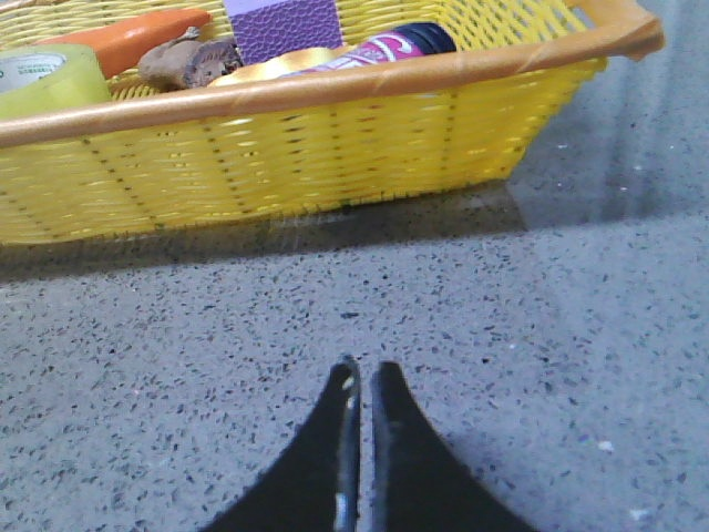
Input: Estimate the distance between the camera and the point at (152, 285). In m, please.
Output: 0.221
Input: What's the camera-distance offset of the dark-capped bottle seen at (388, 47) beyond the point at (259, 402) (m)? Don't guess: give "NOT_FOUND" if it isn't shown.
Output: 0.063
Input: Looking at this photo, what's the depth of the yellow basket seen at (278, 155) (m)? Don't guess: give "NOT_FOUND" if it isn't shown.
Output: 0.193
